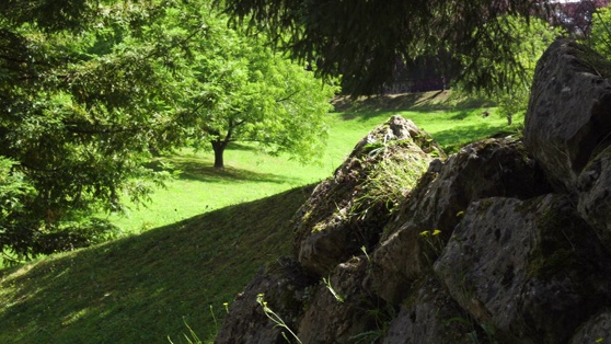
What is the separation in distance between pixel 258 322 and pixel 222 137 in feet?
107

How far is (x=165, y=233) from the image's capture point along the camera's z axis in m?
15.0

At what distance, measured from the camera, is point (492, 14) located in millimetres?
10182

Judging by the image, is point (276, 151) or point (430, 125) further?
point (430, 125)

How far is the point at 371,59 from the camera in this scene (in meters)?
10.2

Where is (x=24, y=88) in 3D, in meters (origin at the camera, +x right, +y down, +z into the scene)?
(-6.14, -1.83, 16.39)

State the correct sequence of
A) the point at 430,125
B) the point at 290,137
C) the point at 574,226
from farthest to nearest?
the point at 430,125 > the point at 290,137 > the point at 574,226

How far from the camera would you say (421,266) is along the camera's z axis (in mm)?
4267

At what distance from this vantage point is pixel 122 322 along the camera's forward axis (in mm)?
10482

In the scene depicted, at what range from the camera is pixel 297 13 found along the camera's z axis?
30.7 ft

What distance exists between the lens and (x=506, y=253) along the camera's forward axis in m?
3.52

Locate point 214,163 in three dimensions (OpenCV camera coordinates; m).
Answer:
(-4.97, -0.45, 40.74)

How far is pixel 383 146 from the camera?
562 centimetres

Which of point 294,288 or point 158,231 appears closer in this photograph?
point 294,288

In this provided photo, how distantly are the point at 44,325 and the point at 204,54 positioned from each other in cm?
900

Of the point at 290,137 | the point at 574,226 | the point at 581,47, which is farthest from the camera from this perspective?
the point at 290,137

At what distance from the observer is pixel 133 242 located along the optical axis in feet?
50.4

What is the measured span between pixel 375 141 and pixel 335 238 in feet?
3.11

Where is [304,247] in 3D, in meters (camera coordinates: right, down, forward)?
(0.00, 0.53, 5.29)

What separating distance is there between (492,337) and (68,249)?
15.8 metres

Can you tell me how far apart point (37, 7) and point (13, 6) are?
2.01 ft

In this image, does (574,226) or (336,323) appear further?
(336,323)

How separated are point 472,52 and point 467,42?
8.8 inches
